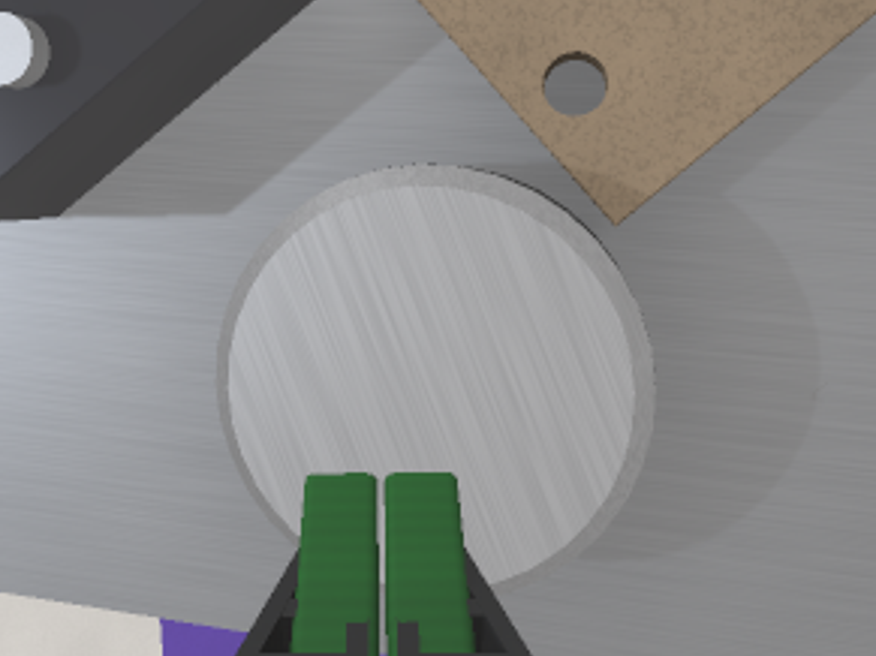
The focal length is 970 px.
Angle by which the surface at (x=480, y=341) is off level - 0 deg
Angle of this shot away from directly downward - 11 deg
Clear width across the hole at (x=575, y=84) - 1.3 centimeters
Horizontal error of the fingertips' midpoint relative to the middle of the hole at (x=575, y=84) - 6.0 centimeters
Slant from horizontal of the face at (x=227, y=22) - 90 deg
